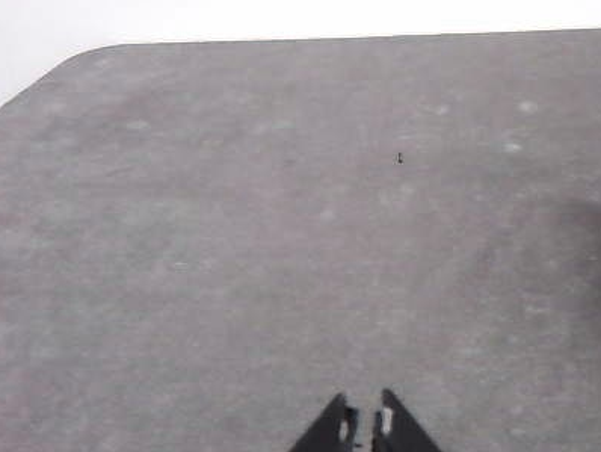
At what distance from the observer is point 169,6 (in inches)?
28.82

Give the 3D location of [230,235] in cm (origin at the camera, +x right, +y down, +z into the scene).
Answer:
(-4.1, 0.5, 40.4)

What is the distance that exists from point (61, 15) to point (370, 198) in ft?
1.597

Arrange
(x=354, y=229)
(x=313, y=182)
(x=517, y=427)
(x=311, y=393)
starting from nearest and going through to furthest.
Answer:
1. (x=517, y=427)
2. (x=311, y=393)
3. (x=354, y=229)
4. (x=313, y=182)

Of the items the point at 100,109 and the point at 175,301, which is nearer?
the point at 175,301

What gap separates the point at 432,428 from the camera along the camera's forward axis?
0.262 m

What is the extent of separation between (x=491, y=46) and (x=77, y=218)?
416mm

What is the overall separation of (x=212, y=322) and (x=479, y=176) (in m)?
0.201

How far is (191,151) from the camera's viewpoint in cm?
51.0

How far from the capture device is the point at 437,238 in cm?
37.6

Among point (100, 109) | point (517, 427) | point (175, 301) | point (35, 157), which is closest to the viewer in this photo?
point (517, 427)

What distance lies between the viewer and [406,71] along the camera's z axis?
0.612 meters

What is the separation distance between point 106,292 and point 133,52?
44.2cm

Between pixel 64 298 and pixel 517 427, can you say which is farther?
pixel 64 298

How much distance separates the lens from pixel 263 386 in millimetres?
293

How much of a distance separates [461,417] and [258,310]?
0.384 feet

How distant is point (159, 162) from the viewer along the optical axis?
0.500m

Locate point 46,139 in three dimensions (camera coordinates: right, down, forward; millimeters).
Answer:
(-197, -67, 560)

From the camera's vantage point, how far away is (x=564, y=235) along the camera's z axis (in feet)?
1.198

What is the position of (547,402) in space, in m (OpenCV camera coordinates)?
(0.099, 0.071, 0.265)

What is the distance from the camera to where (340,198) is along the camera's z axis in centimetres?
42.6

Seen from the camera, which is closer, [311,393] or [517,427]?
[517,427]

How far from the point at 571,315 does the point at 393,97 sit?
299mm
